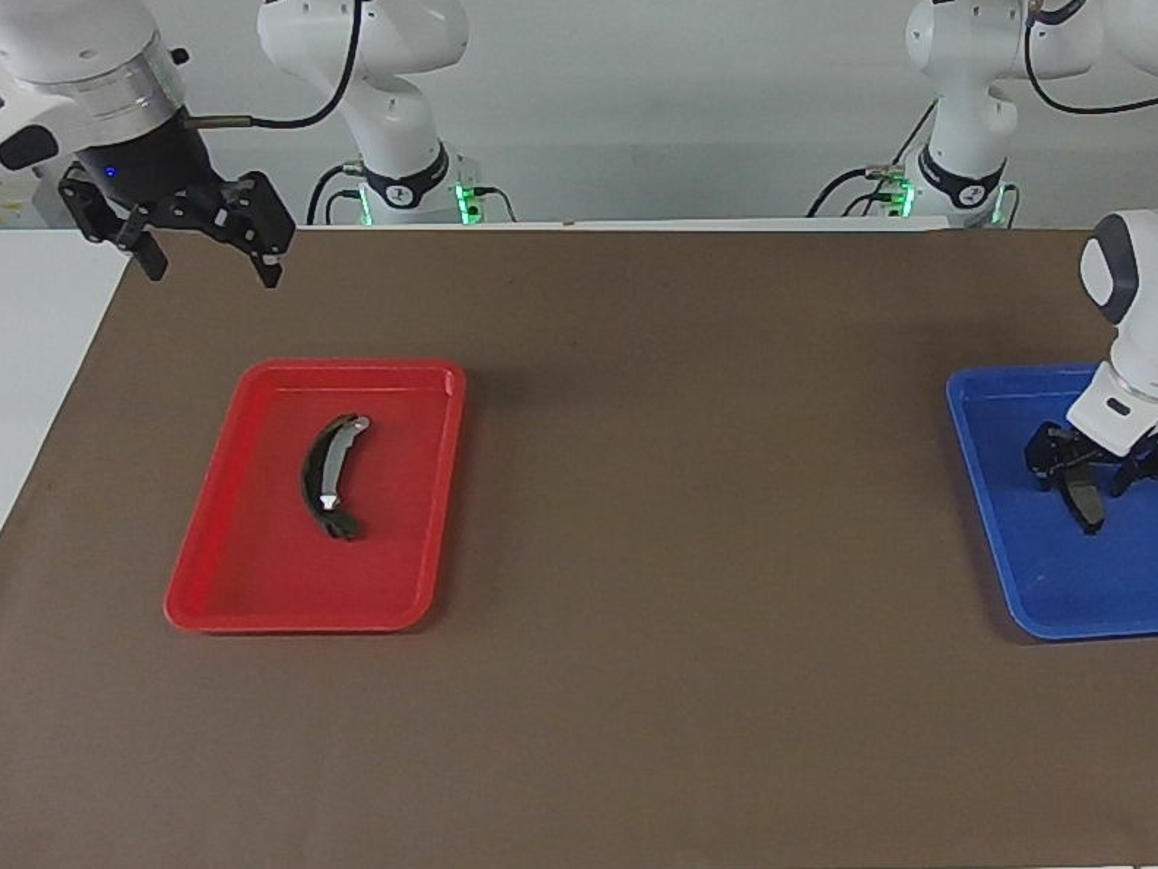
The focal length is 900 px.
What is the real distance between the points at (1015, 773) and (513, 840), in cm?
46.5
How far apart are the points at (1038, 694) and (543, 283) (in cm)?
75.8
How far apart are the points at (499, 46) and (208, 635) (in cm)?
121.3
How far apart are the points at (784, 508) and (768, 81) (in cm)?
109.7
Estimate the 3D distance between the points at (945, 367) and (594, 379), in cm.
43.3
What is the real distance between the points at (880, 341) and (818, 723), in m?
0.49
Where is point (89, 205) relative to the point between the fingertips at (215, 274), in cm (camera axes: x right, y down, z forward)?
-5.5, -4.0, -6.8
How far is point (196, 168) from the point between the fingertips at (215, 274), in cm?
12.8
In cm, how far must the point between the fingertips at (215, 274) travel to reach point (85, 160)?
15.4
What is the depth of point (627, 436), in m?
1.05
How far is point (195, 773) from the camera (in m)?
0.82
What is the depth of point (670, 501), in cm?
99.8
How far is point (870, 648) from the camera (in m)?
0.91
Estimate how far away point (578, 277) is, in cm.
119.0
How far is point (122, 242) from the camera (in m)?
0.67
